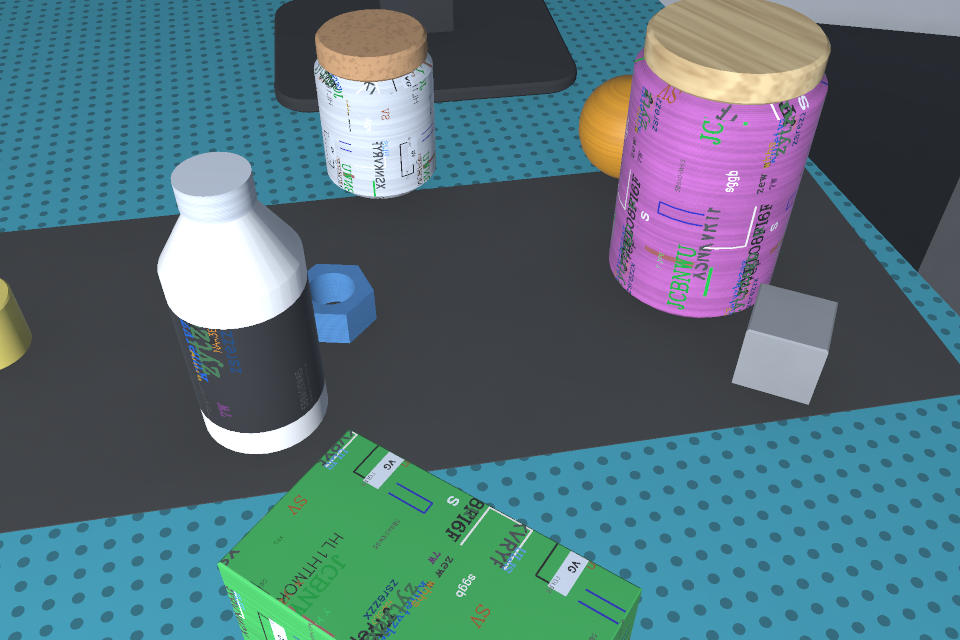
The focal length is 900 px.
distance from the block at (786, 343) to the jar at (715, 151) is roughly 9 centimetres
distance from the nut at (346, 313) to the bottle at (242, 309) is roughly 10 centimetres
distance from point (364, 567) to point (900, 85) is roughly 259 centimetres
